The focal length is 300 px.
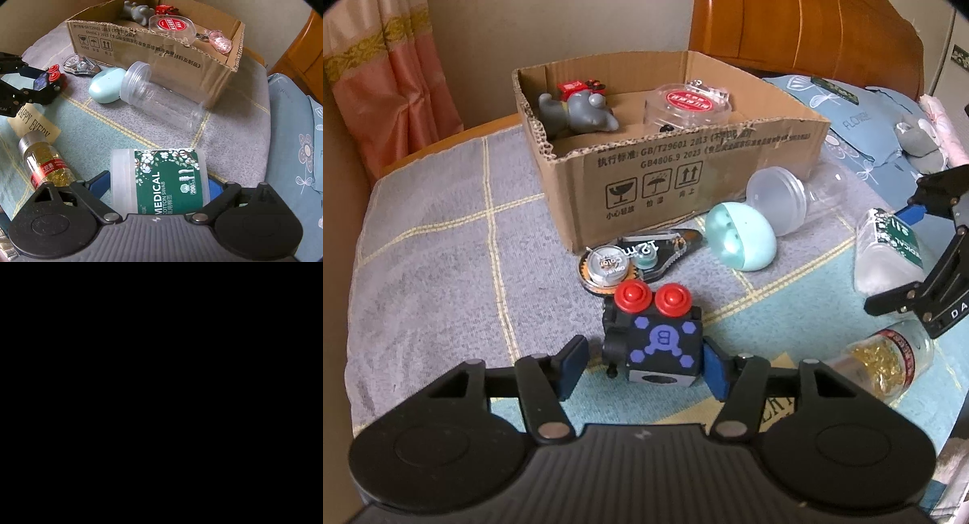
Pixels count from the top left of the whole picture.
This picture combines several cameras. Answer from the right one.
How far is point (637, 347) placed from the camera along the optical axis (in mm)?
134

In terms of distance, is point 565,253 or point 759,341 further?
point 565,253

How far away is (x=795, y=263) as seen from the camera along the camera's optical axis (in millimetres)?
211

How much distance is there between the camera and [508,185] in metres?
0.245

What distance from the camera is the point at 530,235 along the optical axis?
0.211 m

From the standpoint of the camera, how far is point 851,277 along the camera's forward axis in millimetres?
206

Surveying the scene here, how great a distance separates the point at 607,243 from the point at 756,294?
10.5 centimetres

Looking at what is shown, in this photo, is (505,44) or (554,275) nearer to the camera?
(554,275)

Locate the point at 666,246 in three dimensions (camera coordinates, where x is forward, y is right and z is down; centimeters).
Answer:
(19.9, 1.6, -1.6)

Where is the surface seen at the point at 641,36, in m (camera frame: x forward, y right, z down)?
(0.717, -0.006, -0.714)

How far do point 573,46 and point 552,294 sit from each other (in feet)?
2.731

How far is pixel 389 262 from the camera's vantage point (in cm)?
18.2

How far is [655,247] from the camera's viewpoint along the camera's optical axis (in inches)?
7.70

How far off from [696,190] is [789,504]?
197 millimetres

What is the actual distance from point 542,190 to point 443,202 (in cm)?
9.6

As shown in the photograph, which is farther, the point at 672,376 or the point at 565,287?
the point at 565,287

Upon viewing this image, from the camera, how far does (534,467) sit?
0.046m
